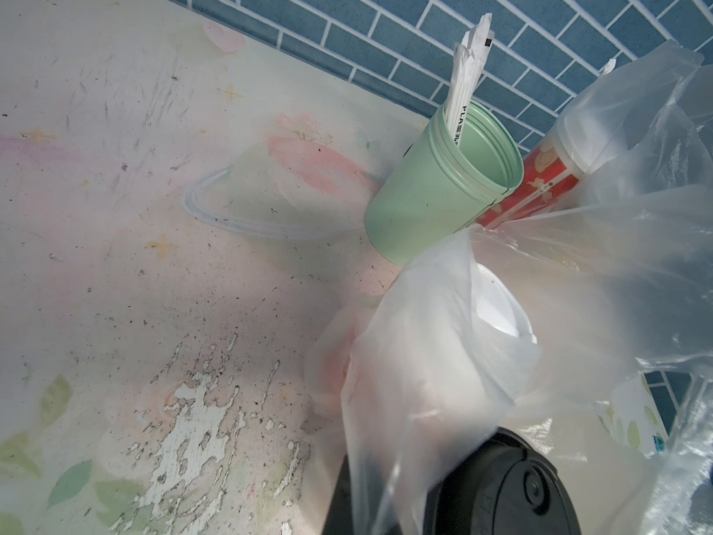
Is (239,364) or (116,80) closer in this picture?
(239,364)

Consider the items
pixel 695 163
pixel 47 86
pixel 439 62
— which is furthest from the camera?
pixel 439 62

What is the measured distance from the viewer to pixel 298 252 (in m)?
0.341

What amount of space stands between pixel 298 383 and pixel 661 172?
377 millimetres

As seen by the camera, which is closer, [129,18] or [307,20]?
[129,18]

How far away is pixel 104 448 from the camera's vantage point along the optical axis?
208mm

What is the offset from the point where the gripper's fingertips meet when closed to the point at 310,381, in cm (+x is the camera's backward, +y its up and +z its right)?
(-19.7, -4.9, -4.6)

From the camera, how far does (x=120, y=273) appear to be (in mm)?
257

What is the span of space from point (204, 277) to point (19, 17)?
0.986 feet

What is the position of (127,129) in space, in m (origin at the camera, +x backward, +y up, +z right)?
(-0.312, 0.129, -0.230)

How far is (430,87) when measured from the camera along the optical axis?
1.888 ft

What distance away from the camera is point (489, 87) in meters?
0.558

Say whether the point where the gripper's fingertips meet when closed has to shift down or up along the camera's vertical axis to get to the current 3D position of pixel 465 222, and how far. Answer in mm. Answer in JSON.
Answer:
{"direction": "up", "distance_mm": 99}

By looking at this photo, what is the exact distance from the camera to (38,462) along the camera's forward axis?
0.192 meters

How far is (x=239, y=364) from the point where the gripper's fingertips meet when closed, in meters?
0.208

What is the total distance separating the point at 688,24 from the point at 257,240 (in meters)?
0.718

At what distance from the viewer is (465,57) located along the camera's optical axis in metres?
0.260

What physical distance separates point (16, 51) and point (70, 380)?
297 millimetres

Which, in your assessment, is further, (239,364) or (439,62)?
(439,62)

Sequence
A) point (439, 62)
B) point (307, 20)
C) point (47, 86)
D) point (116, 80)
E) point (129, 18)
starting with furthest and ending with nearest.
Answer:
point (439, 62) → point (307, 20) → point (129, 18) → point (116, 80) → point (47, 86)

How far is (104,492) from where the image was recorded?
199 millimetres

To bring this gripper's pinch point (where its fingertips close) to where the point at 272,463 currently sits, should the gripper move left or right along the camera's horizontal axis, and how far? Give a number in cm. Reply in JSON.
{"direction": "left", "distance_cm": 7.3}

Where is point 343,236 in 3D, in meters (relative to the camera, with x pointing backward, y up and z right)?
(-0.378, 0.034, -0.017)

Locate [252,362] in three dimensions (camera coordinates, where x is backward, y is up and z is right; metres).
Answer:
(-0.274, -0.083, -0.096)

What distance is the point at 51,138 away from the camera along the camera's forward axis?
277mm

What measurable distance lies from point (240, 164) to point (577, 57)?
579 mm

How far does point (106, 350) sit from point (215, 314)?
80mm
